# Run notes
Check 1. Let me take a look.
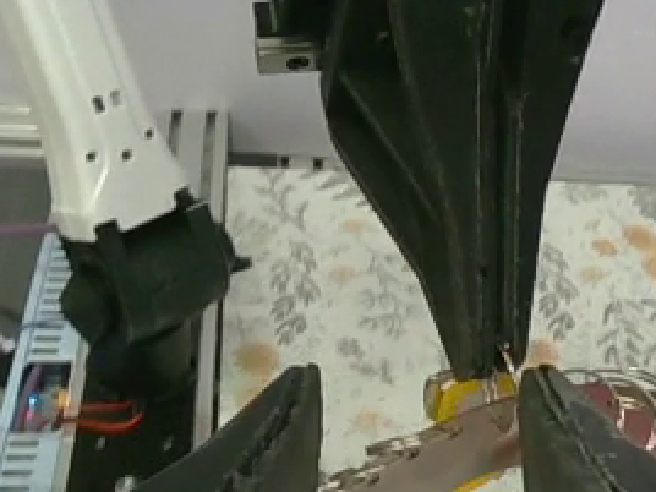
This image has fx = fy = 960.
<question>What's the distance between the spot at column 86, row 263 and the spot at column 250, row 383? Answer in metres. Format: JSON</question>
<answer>{"result_m": 0.162}</answer>
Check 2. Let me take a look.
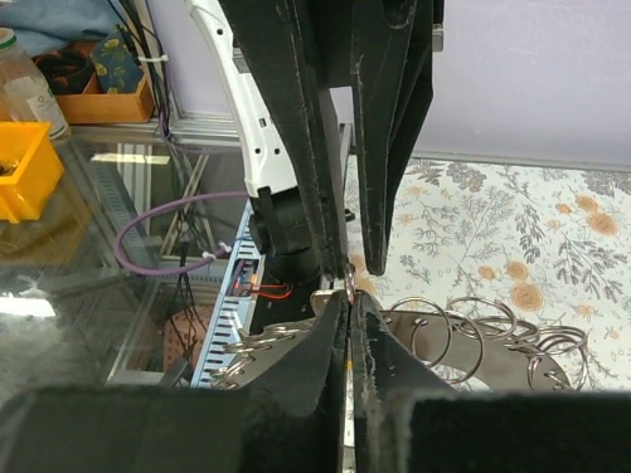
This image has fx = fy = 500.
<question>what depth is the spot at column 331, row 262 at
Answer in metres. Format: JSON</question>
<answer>{"result_m": 0.157}</answer>
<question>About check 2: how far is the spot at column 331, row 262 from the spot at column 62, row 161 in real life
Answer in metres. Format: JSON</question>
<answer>{"result_m": 0.730}</answer>
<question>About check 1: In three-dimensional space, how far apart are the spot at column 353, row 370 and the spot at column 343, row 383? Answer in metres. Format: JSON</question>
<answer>{"result_m": 0.013}</answer>
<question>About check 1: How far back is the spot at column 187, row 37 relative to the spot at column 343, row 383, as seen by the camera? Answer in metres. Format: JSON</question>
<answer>{"result_m": 0.165}</answer>
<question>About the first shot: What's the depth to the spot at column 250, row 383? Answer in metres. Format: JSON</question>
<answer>{"result_m": 0.649}</answer>
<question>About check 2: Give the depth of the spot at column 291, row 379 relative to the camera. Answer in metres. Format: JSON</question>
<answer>{"result_m": 0.083}</answer>
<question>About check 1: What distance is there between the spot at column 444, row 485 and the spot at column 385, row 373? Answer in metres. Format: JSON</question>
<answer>{"result_m": 0.443}</answer>
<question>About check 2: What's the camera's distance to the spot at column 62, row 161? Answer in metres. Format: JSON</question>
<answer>{"result_m": 0.767}</answer>
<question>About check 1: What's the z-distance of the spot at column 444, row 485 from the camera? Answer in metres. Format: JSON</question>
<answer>{"result_m": 0.221}</answer>
